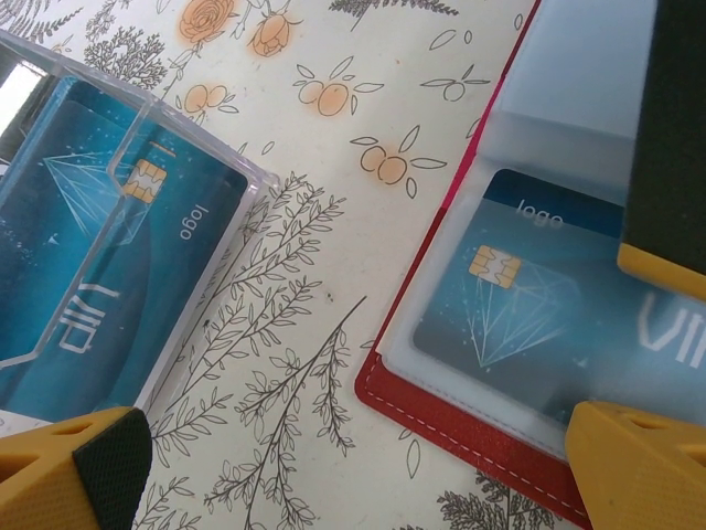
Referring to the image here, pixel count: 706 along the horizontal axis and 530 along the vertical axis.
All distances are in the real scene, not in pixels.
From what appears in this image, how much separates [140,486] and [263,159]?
10.7 centimetres

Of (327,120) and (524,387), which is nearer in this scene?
(524,387)

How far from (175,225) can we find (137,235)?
0.037 ft

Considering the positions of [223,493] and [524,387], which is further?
[223,493]

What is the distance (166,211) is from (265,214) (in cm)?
3.2

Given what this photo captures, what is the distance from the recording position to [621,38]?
11.5 cm

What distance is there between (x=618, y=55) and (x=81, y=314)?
0.164 metres

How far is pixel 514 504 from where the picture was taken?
103 mm

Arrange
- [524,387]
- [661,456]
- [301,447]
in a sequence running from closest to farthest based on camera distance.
[661,456]
[524,387]
[301,447]

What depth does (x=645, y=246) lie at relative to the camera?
6.0cm

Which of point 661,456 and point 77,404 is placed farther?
point 77,404

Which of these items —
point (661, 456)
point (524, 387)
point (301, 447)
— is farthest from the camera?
point (301, 447)

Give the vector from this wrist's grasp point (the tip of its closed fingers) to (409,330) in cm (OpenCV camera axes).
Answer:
(1.4, -1.8, 2.2)

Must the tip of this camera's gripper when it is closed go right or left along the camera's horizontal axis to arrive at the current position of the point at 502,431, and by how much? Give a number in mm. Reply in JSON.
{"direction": "right", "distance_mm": 35}

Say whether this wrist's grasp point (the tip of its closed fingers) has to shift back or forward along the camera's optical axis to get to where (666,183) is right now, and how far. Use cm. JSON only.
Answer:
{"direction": "back", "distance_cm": 4.0}

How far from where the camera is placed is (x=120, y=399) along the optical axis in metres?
0.133

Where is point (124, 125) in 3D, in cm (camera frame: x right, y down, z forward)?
(-6.5, -4.0, 12.4)

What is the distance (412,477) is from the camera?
0.112m

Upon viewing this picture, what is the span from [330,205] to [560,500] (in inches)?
3.96

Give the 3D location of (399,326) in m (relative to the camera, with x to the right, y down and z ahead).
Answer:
(0.014, 0.017, 0.120)

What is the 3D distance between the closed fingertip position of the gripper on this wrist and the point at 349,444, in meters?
0.030

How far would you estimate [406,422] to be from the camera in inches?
4.51

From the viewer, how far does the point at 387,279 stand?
0.419 ft

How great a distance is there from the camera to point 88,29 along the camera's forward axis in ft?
0.697

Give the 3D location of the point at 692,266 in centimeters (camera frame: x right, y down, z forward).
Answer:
(4.6, 0.0, 5.8)

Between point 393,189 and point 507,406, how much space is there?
0.229 feet

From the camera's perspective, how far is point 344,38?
15.7cm
